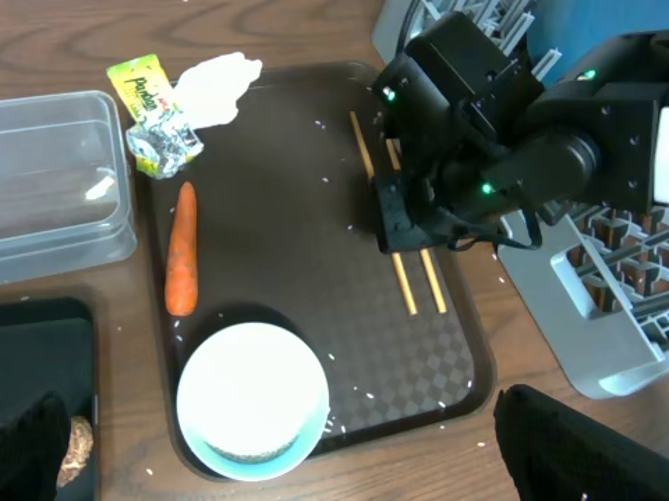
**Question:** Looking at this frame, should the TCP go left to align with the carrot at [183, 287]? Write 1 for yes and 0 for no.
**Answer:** 1

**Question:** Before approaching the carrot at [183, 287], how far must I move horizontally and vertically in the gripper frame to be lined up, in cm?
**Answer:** left by 8.9, then down by 13.5

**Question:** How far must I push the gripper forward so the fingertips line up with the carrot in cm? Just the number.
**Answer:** 27.8

